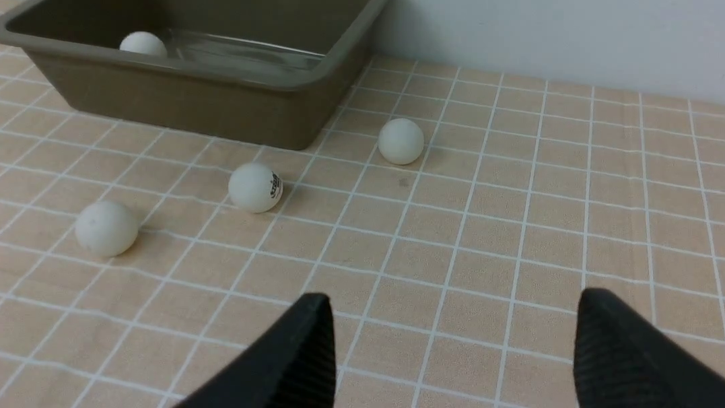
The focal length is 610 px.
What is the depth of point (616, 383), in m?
0.10
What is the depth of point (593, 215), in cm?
49.4
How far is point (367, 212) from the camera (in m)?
0.49
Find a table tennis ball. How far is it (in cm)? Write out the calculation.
Location: (254, 181)
Endpoints: (235, 170), (273, 207)
Apparent span = √((273 − 235)² + (207 − 170)²) = 53 px
Real span ≈ 3.9 cm
Depth = focal length × real span ÷ apparent span = 610 × 3.9 ÷ 53 = 44.9 cm
